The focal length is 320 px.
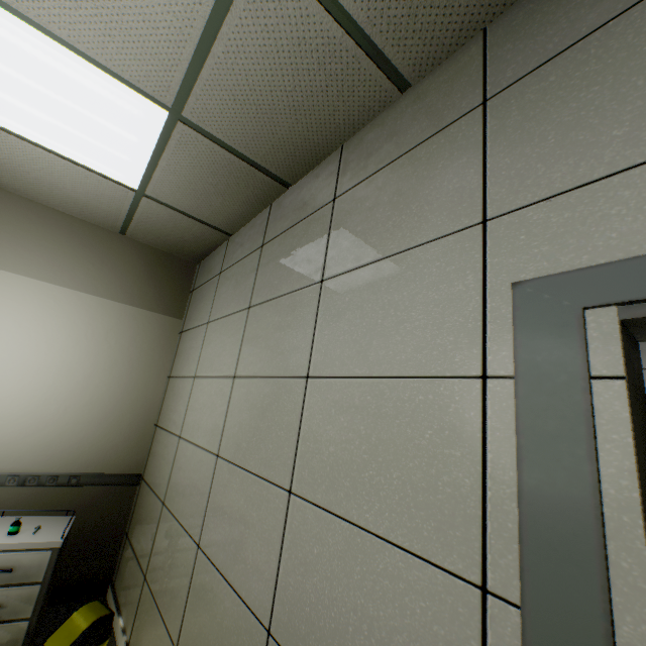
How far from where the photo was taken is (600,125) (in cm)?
83

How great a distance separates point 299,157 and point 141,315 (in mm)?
2415

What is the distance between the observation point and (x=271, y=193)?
2373 millimetres

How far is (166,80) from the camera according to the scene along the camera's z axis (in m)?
1.63

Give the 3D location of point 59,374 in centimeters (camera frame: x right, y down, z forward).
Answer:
(-237, 47, 290)

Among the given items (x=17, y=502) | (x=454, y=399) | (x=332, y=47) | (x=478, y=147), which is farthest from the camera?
(x=17, y=502)

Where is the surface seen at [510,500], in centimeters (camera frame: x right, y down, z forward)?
(44, 41, 75)

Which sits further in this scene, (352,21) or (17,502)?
(17,502)

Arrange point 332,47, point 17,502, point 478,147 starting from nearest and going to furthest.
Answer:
point 478,147 < point 332,47 < point 17,502

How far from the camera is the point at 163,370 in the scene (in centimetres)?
344

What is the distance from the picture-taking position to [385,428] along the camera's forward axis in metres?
1.08

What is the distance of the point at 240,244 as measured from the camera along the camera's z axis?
9.16 ft

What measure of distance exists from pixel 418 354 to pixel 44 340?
3319 mm

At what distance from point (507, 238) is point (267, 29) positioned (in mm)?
1314

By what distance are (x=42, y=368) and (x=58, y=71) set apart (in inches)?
92.0

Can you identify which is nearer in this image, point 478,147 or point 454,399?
point 454,399

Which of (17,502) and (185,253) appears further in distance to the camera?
(185,253)

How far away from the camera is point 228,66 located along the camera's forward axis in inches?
59.9

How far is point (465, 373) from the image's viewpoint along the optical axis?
92 cm

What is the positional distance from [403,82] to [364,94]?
18cm

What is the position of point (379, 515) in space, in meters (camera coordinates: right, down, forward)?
(0.17, 0.60, 1.01)

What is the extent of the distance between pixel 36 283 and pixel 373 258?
316 cm

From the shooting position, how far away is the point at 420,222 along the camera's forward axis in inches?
48.1
